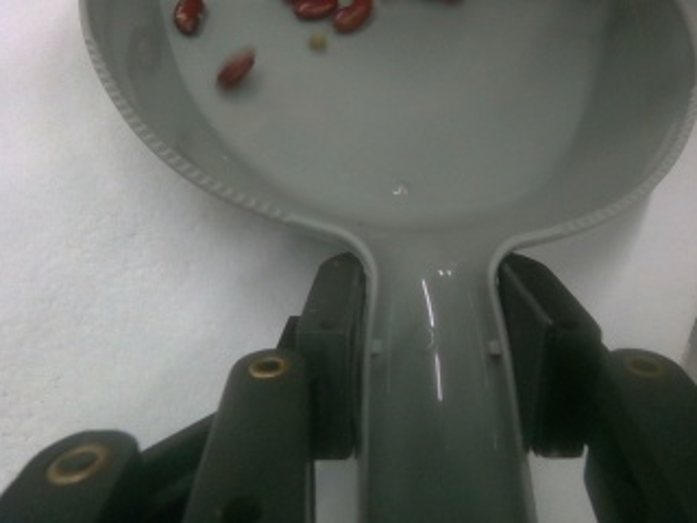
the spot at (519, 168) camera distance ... 14.7 cm
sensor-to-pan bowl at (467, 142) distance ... 15.2 cm
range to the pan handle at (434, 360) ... 8.2 cm
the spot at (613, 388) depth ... 6.2 cm
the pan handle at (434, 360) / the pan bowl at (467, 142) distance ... 9.3 cm
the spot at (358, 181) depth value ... 13.8 cm
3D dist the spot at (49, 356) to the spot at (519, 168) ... 14.1 cm
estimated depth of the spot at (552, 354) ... 7.0 cm
